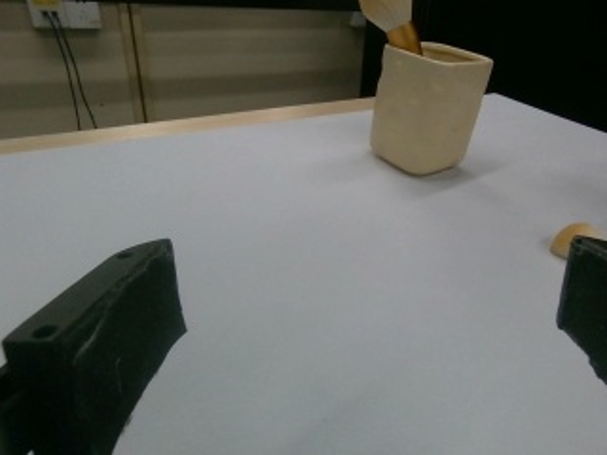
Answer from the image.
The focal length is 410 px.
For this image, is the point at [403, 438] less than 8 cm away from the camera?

no

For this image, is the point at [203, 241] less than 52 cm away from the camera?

yes

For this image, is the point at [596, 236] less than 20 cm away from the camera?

no

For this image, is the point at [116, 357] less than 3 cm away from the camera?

no

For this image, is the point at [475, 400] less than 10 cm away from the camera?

no

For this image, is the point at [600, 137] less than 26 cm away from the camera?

no

